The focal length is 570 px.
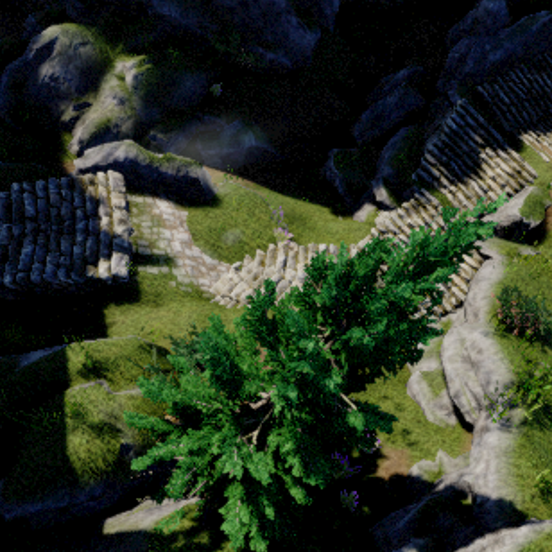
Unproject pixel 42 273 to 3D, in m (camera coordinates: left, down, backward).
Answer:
(5.98, 0.10, -15.74)

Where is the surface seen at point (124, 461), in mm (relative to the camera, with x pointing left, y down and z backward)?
(3027, 3810, -11452)

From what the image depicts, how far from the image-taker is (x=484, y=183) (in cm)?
2118

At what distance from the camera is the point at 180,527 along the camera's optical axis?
1031cm

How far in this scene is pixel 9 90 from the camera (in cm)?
2113

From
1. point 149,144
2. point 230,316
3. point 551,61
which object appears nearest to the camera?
point 230,316

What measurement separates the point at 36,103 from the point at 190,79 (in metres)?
5.43

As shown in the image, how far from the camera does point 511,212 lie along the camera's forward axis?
62.0 ft

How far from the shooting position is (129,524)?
10.7 m

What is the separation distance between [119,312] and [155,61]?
34.9 ft

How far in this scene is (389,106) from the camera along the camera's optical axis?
25.3 m

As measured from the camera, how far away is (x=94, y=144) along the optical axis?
2118cm

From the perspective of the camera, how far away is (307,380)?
821cm

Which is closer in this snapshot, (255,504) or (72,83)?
(255,504)

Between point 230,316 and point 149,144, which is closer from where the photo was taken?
point 230,316

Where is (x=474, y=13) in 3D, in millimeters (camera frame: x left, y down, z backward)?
(-8284, -10525, -24970)

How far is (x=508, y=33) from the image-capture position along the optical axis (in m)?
24.6

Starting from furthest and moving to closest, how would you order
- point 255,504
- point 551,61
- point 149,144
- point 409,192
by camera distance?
point 551,61 > point 149,144 > point 409,192 > point 255,504

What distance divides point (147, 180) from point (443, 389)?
10.8 meters

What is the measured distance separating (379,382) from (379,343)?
683 centimetres

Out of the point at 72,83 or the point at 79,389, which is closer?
the point at 79,389

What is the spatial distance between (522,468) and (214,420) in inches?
234

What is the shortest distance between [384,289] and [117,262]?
9864mm
